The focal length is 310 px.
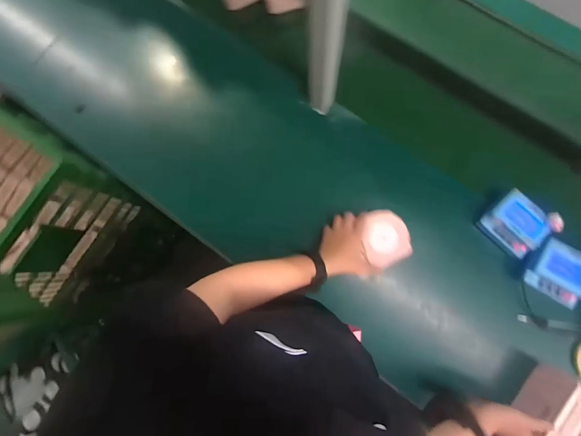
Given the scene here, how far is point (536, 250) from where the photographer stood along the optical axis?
1.964 feet

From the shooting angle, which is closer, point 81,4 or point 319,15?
point 319,15

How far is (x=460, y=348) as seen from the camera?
0.632 m

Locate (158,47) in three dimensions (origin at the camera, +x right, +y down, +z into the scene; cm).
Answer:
(-35.0, -45.5, 81.9)

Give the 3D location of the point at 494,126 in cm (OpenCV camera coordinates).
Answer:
(41.5, -18.6, 61.2)

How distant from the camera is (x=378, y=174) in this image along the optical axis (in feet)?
2.752

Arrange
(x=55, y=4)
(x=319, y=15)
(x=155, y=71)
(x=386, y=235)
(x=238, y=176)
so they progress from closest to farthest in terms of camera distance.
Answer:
(x=319, y=15)
(x=386, y=235)
(x=155, y=71)
(x=238, y=176)
(x=55, y=4)

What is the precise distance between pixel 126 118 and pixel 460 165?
0.827 meters

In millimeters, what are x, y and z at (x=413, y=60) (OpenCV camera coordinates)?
(304, -388, 745)

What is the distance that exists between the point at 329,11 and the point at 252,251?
71.2 cm

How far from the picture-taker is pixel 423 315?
2.191 feet

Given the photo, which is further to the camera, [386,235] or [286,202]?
[286,202]

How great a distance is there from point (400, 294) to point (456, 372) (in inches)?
7.30

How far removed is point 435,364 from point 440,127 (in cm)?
53.0

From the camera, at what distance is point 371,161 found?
2.785 feet

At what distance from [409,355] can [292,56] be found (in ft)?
2.700

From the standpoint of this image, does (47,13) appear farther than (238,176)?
Yes

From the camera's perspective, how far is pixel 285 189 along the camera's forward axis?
0.974 meters

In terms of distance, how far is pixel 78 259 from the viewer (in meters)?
0.944

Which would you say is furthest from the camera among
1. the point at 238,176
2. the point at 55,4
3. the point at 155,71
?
the point at 55,4

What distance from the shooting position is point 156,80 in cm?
81.7

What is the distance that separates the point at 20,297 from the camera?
2.792 ft

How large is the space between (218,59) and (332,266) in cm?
65.9
